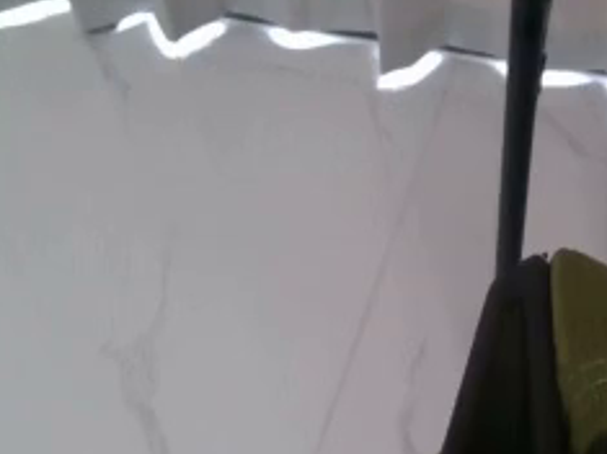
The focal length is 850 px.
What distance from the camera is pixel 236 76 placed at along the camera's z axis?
147.0 cm

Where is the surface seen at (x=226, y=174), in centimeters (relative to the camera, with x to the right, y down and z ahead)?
(-10.6, -7.7, 132.2)

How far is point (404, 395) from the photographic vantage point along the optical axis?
1.034 metres

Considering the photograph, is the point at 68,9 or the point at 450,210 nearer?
the point at 450,210

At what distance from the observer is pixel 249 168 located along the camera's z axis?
132.6 centimetres

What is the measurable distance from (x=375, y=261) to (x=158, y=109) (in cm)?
46.8

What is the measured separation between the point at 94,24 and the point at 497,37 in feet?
2.251

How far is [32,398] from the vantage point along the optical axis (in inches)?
42.94

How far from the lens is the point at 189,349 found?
1114 millimetres

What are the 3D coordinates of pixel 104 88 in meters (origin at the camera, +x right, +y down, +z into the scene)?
(-0.306, -0.218, 1.479)

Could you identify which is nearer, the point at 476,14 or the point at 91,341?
the point at 91,341

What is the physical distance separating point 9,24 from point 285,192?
0.639 meters

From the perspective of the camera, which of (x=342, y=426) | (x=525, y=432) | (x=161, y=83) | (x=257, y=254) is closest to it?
(x=525, y=432)

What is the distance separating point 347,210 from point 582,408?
1.171m

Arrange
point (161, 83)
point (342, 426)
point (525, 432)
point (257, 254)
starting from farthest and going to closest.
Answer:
point (161, 83)
point (257, 254)
point (342, 426)
point (525, 432)

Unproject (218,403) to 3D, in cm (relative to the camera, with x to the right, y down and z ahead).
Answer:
(-9.9, 21.6, 105.4)

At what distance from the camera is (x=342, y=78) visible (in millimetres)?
1441

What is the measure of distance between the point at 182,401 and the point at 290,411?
133 mm

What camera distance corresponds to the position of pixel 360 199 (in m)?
1.269

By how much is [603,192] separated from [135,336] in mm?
706

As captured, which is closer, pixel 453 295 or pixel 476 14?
pixel 453 295

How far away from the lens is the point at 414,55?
1.439 m

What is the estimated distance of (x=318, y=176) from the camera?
1307 millimetres
